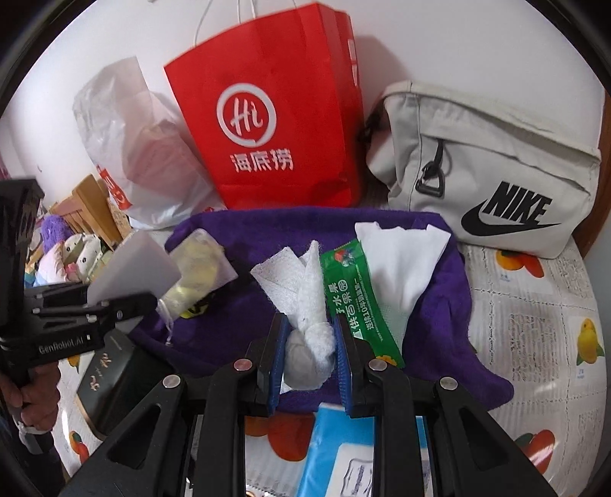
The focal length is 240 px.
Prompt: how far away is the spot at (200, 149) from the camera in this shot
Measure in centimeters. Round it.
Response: 30 centimeters

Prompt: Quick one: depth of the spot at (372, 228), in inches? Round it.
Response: 8 inches

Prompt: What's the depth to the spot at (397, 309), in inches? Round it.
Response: 7 inches

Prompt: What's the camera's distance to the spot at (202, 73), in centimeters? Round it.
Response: 20 centimeters

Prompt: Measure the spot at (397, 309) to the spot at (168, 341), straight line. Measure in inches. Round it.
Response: 10 inches

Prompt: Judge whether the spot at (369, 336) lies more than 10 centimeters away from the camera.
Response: Yep

